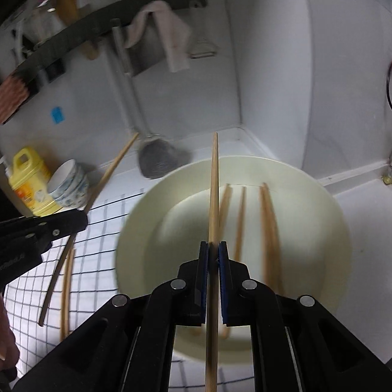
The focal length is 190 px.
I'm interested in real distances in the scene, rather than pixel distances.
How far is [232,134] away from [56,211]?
22.15 inches

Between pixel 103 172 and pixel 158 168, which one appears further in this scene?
pixel 103 172

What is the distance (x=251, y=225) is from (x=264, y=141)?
7.82 inches

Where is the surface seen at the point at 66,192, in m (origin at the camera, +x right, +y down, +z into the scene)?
(-0.316, -0.013, 0.372)

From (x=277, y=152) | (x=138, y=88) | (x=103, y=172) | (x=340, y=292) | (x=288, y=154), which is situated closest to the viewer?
(x=340, y=292)

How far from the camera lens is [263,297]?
62 mm

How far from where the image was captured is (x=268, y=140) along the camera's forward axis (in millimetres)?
340

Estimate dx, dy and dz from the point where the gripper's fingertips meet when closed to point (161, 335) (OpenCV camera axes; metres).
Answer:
(-0.024, 0.000, -0.082)

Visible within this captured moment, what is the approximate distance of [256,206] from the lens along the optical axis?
0.914 feet

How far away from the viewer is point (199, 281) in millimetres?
75

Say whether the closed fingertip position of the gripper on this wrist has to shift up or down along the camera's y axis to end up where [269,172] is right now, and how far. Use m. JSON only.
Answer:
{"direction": "up", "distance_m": 0.081}

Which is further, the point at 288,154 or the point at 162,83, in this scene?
the point at 162,83

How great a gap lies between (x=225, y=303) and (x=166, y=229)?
9.02 inches

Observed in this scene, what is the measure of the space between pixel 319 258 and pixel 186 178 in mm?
237

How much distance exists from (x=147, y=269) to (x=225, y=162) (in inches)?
8.16

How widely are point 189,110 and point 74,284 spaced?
457 millimetres

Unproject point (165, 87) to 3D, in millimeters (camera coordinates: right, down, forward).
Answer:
(-74, -250, 372)

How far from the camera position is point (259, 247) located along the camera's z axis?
230 millimetres

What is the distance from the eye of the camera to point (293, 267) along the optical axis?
198 millimetres

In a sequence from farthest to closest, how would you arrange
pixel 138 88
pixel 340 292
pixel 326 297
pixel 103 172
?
pixel 103 172, pixel 138 88, pixel 326 297, pixel 340 292

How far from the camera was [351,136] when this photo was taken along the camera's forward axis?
0.216 m

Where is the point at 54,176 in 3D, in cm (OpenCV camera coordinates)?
(-39.7, -5.9, 40.5)

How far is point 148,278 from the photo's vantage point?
0.768ft

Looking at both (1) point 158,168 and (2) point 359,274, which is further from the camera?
(1) point 158,168

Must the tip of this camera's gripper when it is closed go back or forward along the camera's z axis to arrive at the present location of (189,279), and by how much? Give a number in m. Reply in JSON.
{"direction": "back", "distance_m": 0.048}

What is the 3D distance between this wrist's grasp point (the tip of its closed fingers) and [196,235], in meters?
0.143

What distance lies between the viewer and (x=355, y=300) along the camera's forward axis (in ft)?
0.500
